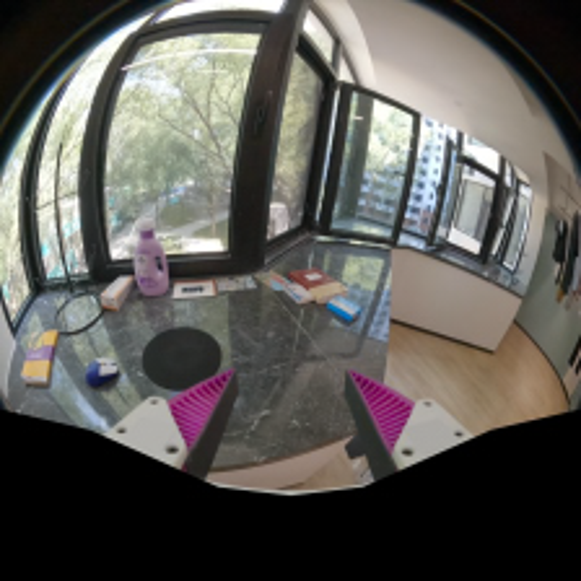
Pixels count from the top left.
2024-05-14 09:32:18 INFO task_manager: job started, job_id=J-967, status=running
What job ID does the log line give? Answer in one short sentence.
The job ID is J-967.
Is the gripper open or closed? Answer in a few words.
It is open.
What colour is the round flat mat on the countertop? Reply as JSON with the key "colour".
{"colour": "black"}
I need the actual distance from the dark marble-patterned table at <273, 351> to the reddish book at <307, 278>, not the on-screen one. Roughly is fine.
approx. 406 mm
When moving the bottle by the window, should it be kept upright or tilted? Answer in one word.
Upright
